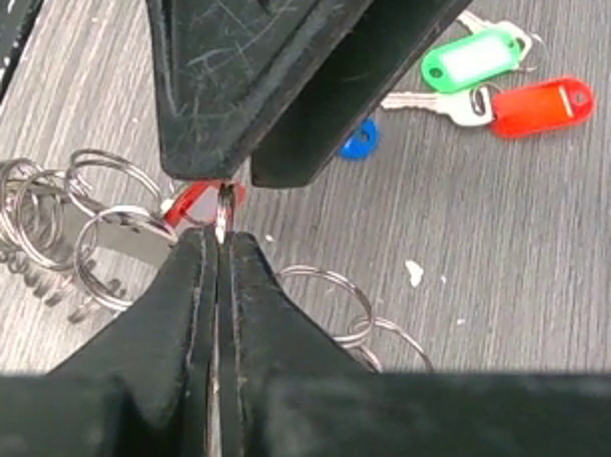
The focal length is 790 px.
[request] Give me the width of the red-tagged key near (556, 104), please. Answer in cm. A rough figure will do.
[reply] About 2 cm
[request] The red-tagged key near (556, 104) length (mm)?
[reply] About 47 mm
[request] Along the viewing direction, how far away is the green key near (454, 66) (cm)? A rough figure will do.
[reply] About 36 cm
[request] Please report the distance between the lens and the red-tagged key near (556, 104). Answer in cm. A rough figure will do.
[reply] About 35 cm
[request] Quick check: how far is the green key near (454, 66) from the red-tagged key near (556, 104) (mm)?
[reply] About 48 mm
